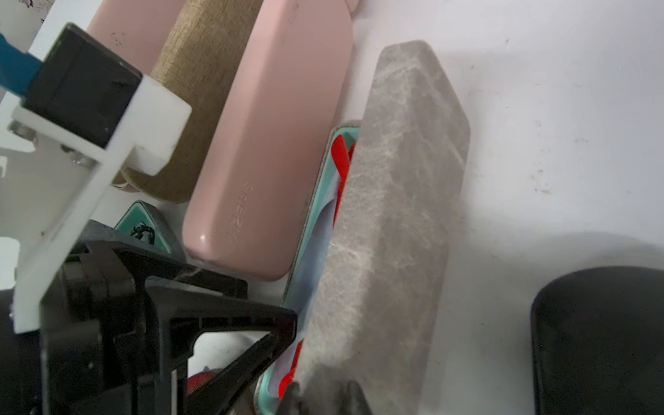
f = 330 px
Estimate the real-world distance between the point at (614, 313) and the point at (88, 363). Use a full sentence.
The real-world distance between the point at (614, 313) and the point at (88, 363) is approximately 17.1 centimetres.
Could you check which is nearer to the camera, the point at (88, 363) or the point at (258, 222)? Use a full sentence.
Of the point at (88, 363) and the point at (258, 222), the one in front from the camera's view is the point at (88, 363).
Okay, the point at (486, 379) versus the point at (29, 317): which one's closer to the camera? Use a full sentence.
Of the point at (486, 379) and the point at (29, 317), the camera is closer to the point at (29, 317).
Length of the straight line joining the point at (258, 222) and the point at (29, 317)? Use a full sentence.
Going straight from the point at (258, 222) to the point at (29, 317) covers 9.3 centimetres.
